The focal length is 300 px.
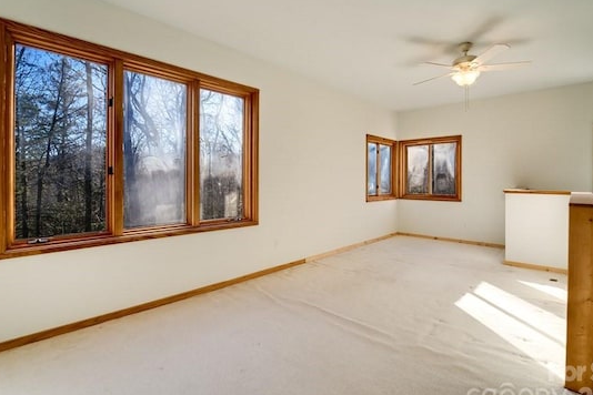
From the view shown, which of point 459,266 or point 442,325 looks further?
point 459,266

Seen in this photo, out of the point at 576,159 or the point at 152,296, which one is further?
the point at 576,159

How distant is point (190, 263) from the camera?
327 cm

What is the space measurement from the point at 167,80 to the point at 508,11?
11.0ft

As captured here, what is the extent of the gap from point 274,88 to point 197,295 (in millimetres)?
2742

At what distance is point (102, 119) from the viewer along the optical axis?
2768mm

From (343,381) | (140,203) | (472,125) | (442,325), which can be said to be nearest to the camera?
(343,381)

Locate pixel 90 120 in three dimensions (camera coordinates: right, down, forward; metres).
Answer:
(-1.81, -0.69, 2.71)

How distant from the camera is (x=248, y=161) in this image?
3.86 meters

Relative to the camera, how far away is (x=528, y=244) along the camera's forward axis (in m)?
4.27

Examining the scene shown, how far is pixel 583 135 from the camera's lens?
4.60 m

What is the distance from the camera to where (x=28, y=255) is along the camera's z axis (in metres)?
2.35

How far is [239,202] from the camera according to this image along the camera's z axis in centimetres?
386

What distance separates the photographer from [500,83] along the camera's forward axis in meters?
4.65

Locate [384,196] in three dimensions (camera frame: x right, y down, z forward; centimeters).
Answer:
(192, -2, 646)

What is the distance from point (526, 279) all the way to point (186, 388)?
4.07 metres

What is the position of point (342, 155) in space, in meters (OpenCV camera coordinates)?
(0.82, -0.74, 5.26)

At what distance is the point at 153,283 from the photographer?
300cm

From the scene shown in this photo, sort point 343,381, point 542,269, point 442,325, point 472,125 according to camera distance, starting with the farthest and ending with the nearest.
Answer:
point 472,125 > point 542,269 > point 442,325 > point 343,381

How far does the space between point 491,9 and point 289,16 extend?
184 centimetres

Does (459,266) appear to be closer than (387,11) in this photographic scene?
No

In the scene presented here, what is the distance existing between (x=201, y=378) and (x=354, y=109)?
486 cm

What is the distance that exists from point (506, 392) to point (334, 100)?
4.38 meters
